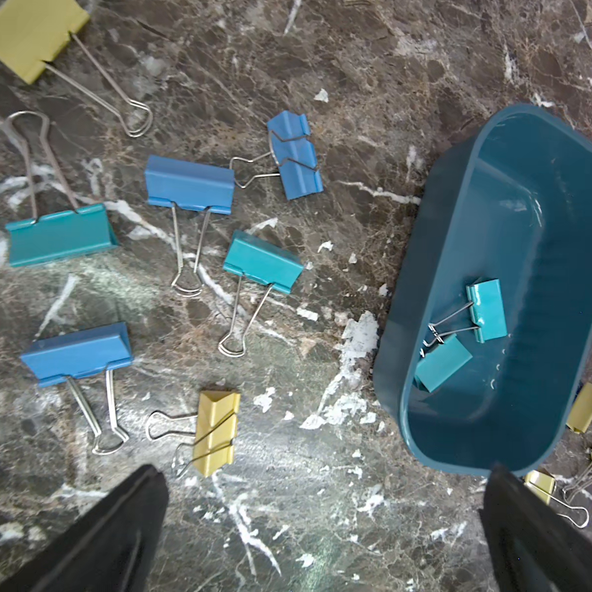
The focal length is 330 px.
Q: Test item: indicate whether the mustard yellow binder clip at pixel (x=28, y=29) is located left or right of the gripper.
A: For the mustard yellow binder clip at pixel (x=28, y=29), it's left.
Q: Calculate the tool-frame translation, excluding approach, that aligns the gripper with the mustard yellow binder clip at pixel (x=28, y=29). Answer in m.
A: The alignment correction needed for the mustard yellow binder clip at pixel (x=28, y=29) in gripper coordinates is 0.155 metres to the left and 0.127 metres up.
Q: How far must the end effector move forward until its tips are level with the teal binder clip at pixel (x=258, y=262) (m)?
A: Something like 0.152 metres.
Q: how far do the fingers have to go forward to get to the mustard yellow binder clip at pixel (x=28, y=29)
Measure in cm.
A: I'd say 15.4 centimetres.
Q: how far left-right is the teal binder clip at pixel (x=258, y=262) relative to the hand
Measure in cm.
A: It comes to 4.3 centimetres to the left.
